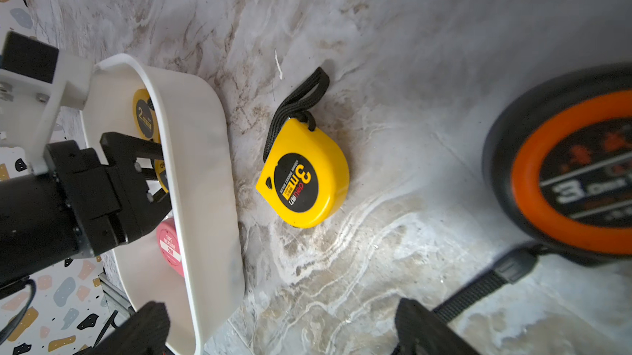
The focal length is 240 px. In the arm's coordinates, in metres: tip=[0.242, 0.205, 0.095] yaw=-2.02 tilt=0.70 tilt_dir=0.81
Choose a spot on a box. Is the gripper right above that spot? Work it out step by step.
Box: at (203, 183)
Where the gripper would land: (365, 230)
Gap right in the picture ≈ -0.112 m
Gap up in the picture ≈ 0.017 m
Picture right, in the arm's axes = (cos(yaw), sin(yaw)) = (cos(-2.02), sin(-2.02)) = (-0.434, -0.901)
Picture up, in the arm's axes = (-sin(yaw), cos(yaw)) = (0.901, -0.434)
Move = gap right × picture right + gap up × picture up = -0.112 × (-0.434, -0.901) + 0.017 × (0.901, -0.434) = (0.064, 0.094) m
New position = tip + move = (0.242, 0.205) + (0.064, 0.094) = (0.306, 0.299) m
Length of the move = √(0.064² + 0.094²) = 0.114 m
Lined up (within 0.02 m)? 0.114 ≥ 0.02, so no
